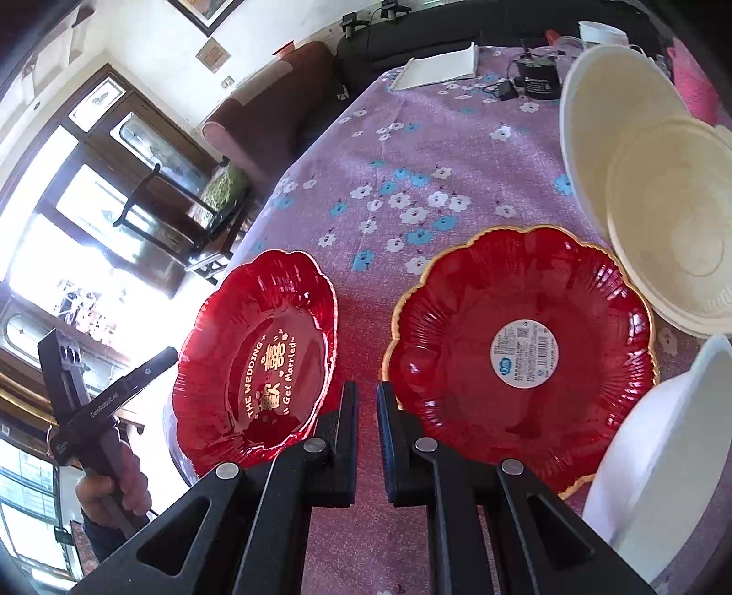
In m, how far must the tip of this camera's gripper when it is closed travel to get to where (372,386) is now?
0.06

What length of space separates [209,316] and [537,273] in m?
0.29

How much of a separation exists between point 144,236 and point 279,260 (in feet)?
4.58

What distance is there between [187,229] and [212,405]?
145.9 cm

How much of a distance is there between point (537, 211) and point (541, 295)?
0.256ft

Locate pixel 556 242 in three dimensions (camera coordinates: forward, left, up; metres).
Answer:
(0.144, -0.125, 0.047)

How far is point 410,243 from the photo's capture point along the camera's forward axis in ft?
0.76

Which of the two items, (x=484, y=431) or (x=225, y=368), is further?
(x=225, y=368)

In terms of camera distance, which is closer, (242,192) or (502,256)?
(502,256)

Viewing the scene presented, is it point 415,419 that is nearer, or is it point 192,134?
point 415,419

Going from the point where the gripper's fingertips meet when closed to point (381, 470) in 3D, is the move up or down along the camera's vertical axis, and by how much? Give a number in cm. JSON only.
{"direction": "down", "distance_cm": 6.1}

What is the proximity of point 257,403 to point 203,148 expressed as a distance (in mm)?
3488

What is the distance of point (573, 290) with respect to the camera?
14.1cm

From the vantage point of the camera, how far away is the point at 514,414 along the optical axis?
0.451ft

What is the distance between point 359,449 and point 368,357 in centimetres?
6.7

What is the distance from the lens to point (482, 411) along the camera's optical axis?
14.8 centimetres

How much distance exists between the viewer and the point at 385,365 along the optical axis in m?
0.16

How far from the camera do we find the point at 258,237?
0.35 m

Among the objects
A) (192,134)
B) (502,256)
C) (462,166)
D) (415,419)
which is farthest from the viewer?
(192,134)

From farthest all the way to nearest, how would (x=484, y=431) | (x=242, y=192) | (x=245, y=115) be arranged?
(x=242, y=192), (x=245, y=115), (x=484, y=431)

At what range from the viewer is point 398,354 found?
0.17 metres

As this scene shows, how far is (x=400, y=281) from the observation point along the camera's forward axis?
0.22 m

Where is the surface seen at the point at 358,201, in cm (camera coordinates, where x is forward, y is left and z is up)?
(29.3, 0.3, 12.6)

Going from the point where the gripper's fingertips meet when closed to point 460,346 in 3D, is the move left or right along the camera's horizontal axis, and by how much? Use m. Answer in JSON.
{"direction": "right", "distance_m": 0.062}

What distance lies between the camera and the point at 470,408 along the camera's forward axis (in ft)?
0.50

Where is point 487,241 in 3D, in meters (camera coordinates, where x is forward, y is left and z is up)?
(0.169, -0.084, 0.049)

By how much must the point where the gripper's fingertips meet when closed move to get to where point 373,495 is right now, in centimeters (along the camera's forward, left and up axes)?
(2.2, -0.6, -7.7)
